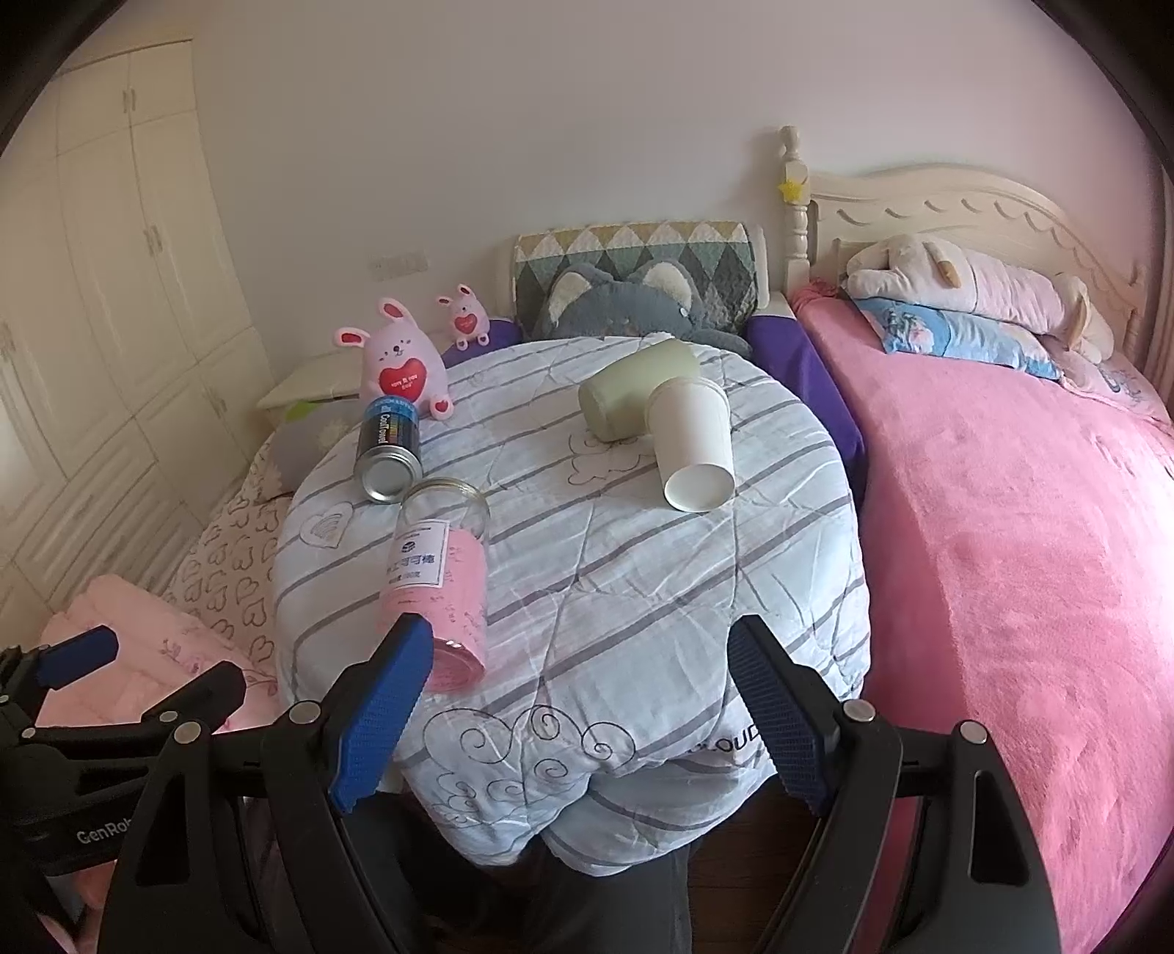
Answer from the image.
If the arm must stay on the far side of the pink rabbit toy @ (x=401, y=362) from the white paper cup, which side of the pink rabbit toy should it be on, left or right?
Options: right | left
left
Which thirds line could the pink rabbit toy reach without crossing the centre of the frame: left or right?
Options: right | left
left
